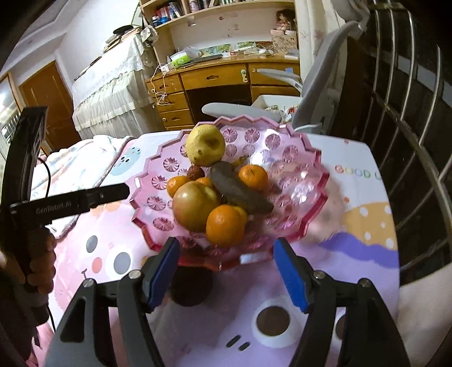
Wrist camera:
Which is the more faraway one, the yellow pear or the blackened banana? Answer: The yellow pear
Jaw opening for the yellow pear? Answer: 6.7 cm
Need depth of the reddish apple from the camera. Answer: 19.2 cm
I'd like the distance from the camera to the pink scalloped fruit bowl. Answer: 20.3 cm
